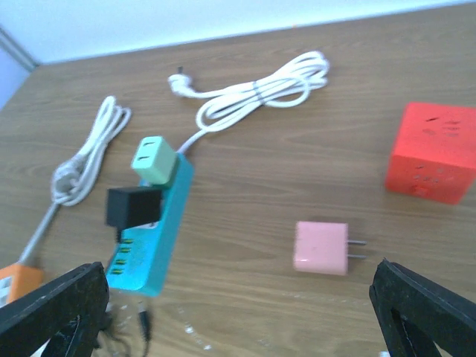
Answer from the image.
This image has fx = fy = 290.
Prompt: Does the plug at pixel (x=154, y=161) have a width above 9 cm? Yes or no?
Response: No.

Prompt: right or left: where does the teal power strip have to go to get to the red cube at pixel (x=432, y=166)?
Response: Right.

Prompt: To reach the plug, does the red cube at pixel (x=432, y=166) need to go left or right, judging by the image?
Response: Left.

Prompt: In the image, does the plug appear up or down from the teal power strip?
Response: Up.

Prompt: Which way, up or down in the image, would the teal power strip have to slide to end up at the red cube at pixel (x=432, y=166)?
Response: Up.

